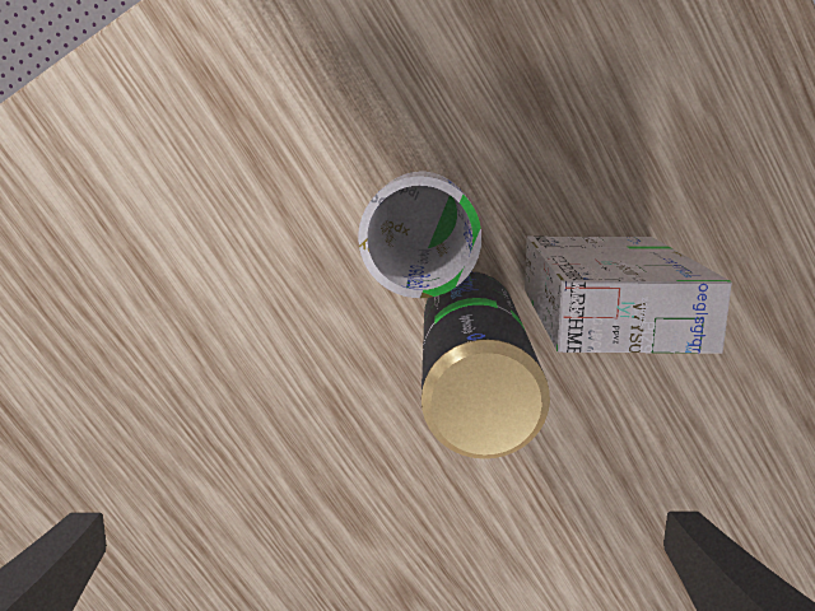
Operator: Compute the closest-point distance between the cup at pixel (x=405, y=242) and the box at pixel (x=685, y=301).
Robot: 3.3 cm
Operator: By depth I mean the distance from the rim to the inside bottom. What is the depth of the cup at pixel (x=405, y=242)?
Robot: 7.9 cm
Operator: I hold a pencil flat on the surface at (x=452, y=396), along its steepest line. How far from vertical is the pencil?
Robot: 90 degrees
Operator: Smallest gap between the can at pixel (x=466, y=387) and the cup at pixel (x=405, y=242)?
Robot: 1.1 cm
